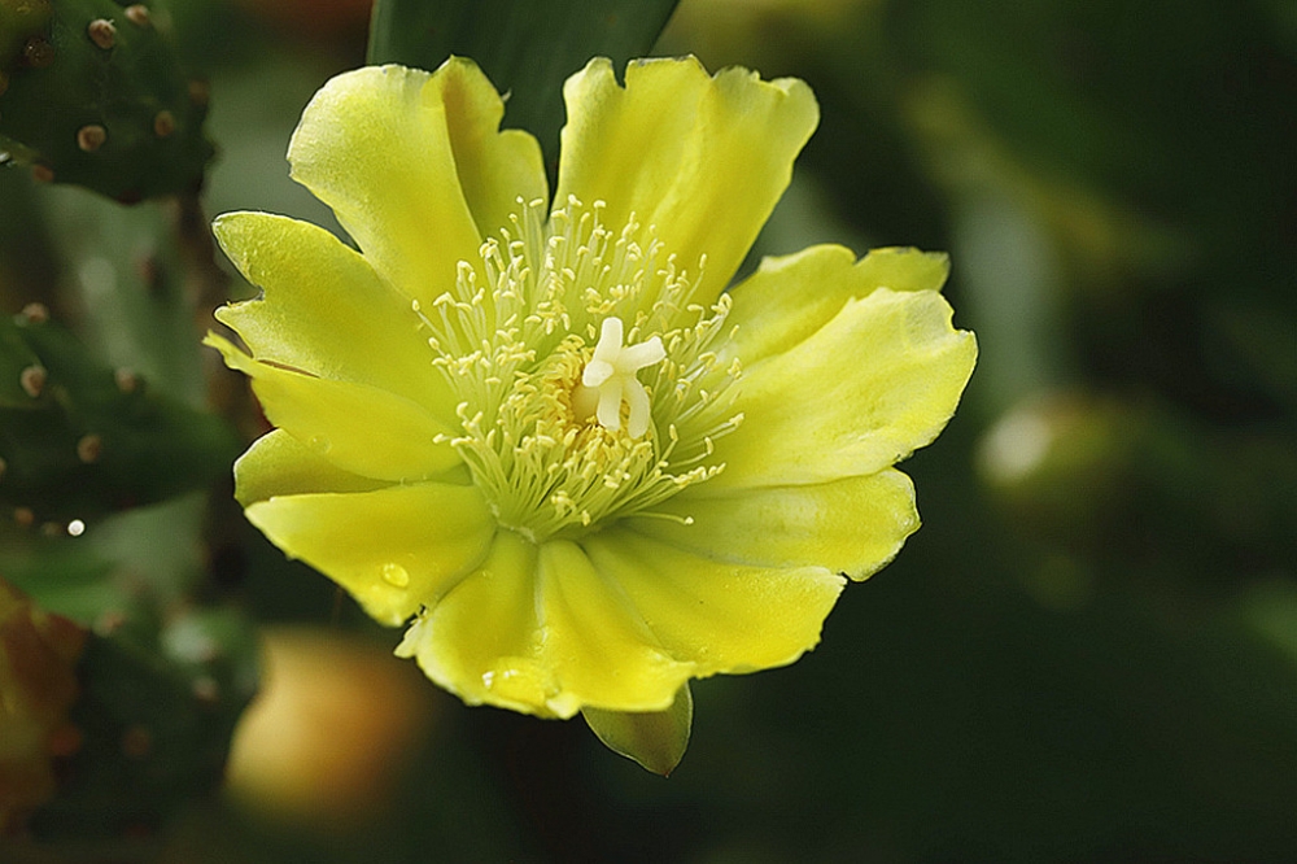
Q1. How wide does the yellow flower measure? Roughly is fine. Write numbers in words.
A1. seven centimetres

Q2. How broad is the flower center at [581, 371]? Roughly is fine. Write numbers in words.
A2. three centimetres

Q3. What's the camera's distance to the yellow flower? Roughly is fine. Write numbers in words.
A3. twenty-one centimetres

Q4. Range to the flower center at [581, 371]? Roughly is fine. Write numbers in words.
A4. twenty-one centimetres

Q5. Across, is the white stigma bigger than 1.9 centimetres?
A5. no

